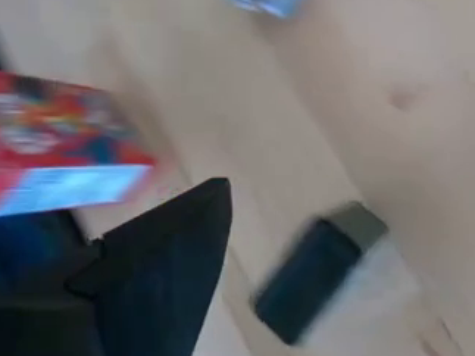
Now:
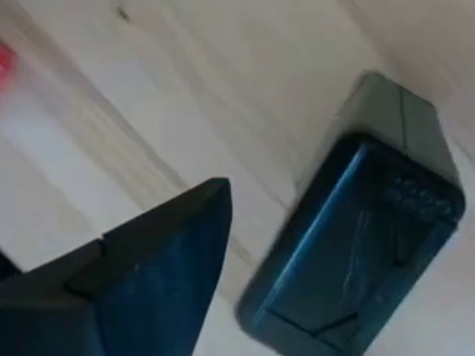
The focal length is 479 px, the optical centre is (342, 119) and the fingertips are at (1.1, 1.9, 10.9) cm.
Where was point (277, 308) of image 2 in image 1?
[274, 307]
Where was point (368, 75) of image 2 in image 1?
[351, 202]
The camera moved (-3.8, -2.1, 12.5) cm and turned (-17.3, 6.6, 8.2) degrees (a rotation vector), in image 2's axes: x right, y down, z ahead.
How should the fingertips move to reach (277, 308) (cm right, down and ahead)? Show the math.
In image 1: (274, 307)
Lens distortion: small
With the camera's turn undone = (274, 307) rotated by (17.3, -6.6, -8.2) degrees = (240, 167)
Disparity in y = 167 - 308 = -141 px
Pixels from centre = 167 - 119 = 48 px
Depth = (focal length * move down - pixels from centre * move ahead) / disparity = (479 * (-2.1) - 48 * 12.5) / (-141) = (-1005.9 - 600) / (-141) = -1605.9 / (-141) = 11.4 cm
Right of the camera = (x - centre x) * depth / focal length = (277 - 342) * 11.4 / 479 = -1.5 cm
Down from the camera = (y - centre y) * depth / focal length = (308 - 119) * 11.4 / 479 = 4.5 cm
Offset = (right, down, depth) - fingertips = (-1.5, 4.5, 11.4) - (1.1, 1.9, 10.9) = (-2.6, 2.6, 0.5) cm
Between the fingers? no
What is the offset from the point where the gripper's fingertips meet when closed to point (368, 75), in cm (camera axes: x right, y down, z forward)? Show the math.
In image 1: (351, 202)
Lens distortion: small
With the camera's turn undone = (351, 202) rotated by (17.3, -6.6, -8.2) degrees = (297, 58)
Disparity in x = 297 - 368 = -71 px
Pixels from centre = 297 - 342 = -45 px
Depth = (focal length * move right - pixels from centre * move ahead) / disparity = (479 * (-3.8) - (-45) * 12.5) / (-71) = (-1820.2 - (-562.5)) / (-71) = -1257.7 / (-71) = 17.7 cm
Right of the camera = (x - centre x) * depth / focal length = (368 - 342) * 17.7 / 479 = 1.0 cm
Down from the camera = (y - centre y) * depth / focal length = (75 - 119) * 17.7 / 479 = -1.6 cm
Offset = (right, down, depth) - fingertips = (1.0, -1.6, 17.7) - (1.1, 1.9, 10.9) = (-0.1, -3.5, 6.8) cm
Between the fingers? no
